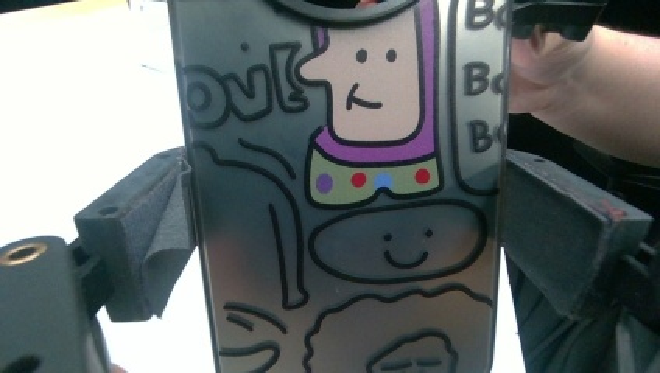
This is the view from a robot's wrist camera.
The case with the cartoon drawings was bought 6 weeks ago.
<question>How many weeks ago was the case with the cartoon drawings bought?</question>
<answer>It was bought 6 weeks ago.</answer>
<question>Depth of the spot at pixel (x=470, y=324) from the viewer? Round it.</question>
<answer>I'd estimate 3 in.</answer>
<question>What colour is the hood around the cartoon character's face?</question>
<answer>The hood is purple.</answer>
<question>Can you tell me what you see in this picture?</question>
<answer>I see a translucent, dark phone case with cartoon drawings on it between my two gripper jaws, with part of a person's arm behind it.</answer>
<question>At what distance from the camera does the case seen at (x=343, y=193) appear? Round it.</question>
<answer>The camera is 3 in from the case seen at (x=343, y=193).</answer>
